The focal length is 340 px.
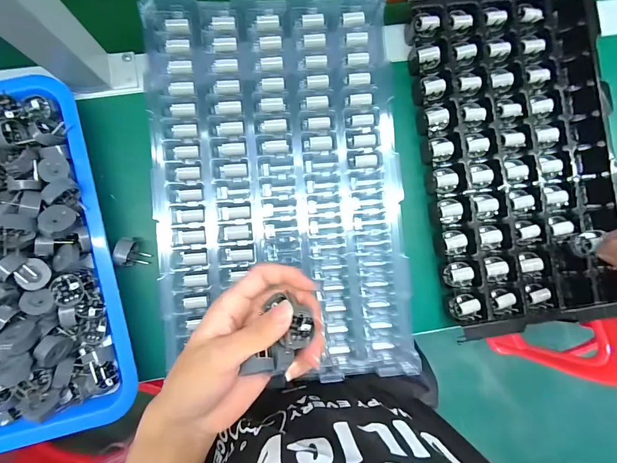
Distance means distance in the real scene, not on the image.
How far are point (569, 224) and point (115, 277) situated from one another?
1.517 ft

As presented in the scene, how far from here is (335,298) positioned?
333 millimetres

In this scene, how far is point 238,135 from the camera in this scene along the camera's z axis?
317 mm

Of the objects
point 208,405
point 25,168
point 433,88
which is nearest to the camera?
point 208,405

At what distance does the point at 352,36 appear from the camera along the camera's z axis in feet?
1.072

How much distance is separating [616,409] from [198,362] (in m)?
1.302

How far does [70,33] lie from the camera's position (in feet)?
0.883

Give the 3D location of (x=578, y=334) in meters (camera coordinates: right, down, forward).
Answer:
(0.856, 0.326, 1.136)

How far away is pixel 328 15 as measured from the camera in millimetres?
326

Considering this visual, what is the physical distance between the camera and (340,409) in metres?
0.296

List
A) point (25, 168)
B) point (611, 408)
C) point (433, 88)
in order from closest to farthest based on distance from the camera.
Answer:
point (25, 168) < point (433, 88) < point (611, 408)

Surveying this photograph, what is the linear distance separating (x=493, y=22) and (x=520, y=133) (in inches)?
4.71

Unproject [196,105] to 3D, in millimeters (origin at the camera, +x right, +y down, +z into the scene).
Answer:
(-105, -118, 310)

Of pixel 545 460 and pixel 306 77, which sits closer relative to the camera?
pixel 306 77

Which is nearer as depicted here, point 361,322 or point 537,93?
point 361,322

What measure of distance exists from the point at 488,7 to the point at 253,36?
25.4cm

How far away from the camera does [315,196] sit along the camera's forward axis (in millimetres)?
333

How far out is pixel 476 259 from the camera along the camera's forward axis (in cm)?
35.5

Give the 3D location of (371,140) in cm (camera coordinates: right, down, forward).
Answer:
(6.1, -8.9, 33.1)

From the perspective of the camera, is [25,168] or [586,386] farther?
[586,386]

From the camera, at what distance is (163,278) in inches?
12.17

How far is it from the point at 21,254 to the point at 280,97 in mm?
272

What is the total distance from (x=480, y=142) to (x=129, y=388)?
424 mm
